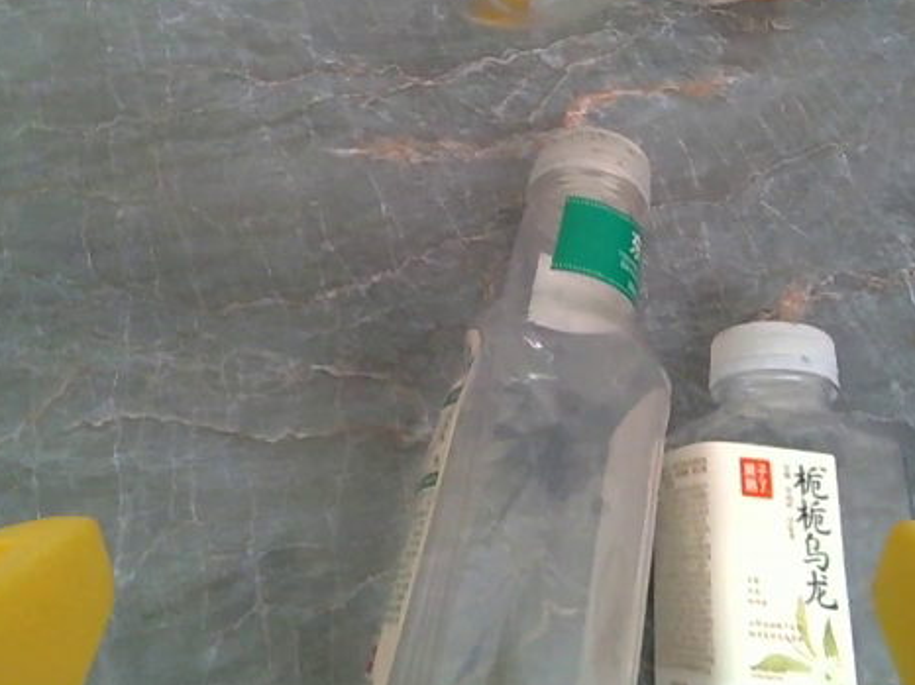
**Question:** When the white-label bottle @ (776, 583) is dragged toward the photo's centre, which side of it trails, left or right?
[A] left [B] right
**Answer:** B

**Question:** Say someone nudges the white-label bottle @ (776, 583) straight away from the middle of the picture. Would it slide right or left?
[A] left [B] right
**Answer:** B

